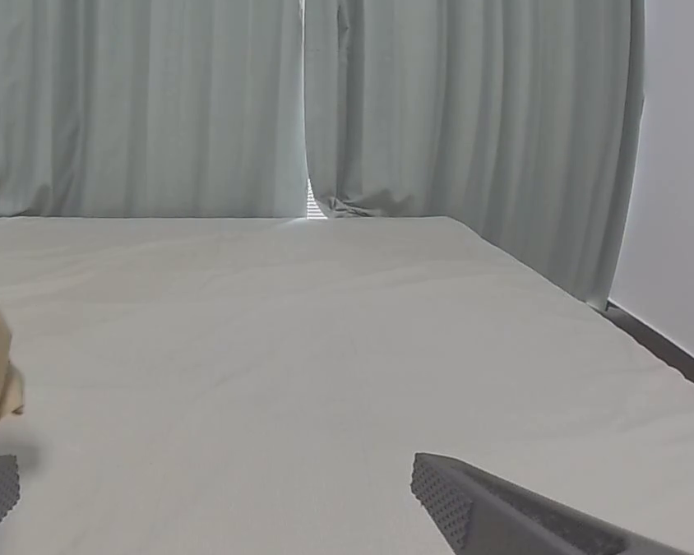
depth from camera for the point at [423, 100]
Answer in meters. 1.406 m
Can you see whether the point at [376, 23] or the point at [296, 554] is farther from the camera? the point at [376, 23]
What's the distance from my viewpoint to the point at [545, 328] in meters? 0.837 m
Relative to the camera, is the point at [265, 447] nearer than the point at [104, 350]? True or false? true
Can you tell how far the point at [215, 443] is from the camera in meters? 0.458 m
